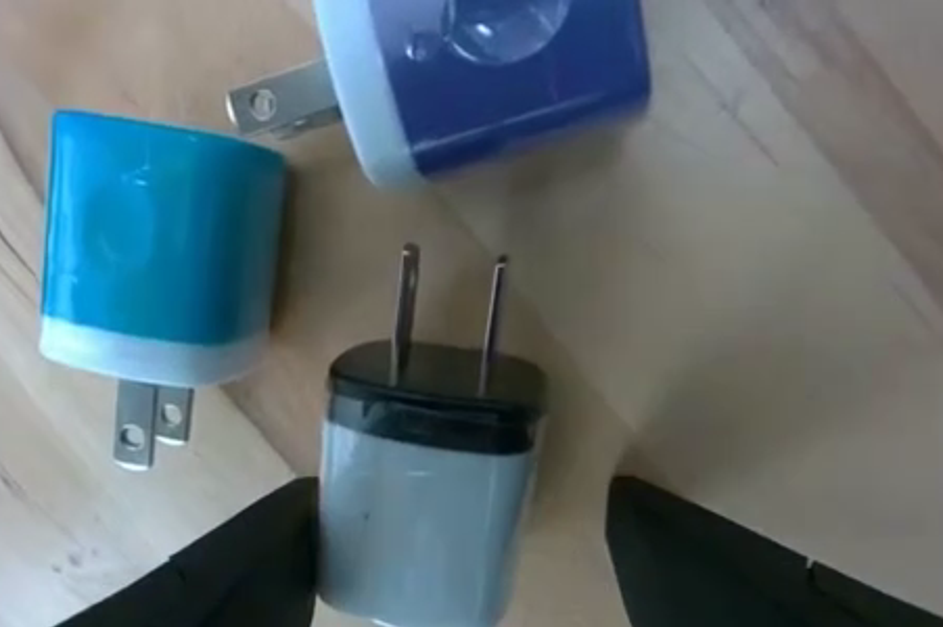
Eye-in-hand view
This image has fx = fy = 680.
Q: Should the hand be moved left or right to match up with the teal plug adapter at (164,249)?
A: left
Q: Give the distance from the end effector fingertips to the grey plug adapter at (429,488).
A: approximately 33 millimetres
